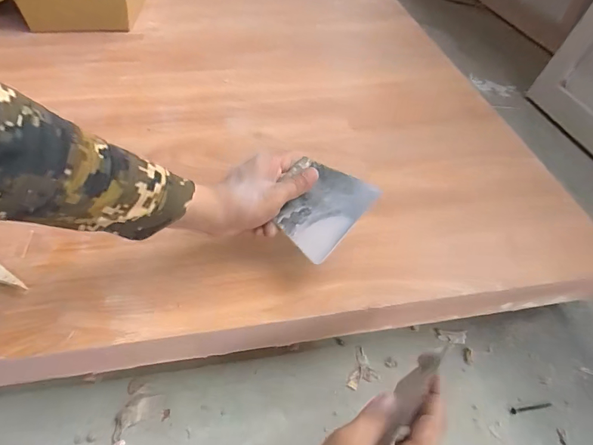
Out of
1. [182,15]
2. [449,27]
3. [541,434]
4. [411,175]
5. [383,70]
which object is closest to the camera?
[541,434]

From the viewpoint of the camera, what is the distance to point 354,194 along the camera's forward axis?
428mm

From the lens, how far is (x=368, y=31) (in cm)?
82.4

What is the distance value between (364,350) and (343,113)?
1.206 ft

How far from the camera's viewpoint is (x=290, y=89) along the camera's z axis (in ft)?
2.239

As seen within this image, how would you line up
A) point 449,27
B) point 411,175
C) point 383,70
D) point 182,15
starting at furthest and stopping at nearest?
point 449,27
point 182,15
point 383,70
point 411,175

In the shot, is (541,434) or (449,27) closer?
(541,434)

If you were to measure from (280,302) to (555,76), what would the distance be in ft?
2.483

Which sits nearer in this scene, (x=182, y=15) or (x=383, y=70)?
(x=383, y=70)

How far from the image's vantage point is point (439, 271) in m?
0.439

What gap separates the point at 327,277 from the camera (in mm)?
437

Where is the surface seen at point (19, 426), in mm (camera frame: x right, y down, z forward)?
(-302, 222, 427)

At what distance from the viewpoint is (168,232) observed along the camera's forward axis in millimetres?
477

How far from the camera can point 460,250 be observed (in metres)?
0.459

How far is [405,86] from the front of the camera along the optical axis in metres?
0.695

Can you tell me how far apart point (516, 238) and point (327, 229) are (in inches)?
9.48

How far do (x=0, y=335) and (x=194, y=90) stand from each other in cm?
46.3

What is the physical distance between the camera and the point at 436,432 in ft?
0.976

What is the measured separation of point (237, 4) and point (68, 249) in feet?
2.417

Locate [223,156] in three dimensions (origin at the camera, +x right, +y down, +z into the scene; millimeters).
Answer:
(-107, -96, 573)

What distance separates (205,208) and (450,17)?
1.124 m

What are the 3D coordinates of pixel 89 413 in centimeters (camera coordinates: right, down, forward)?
(-22.9, 21.1, 43.4)

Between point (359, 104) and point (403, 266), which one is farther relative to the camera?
point (359, 104)
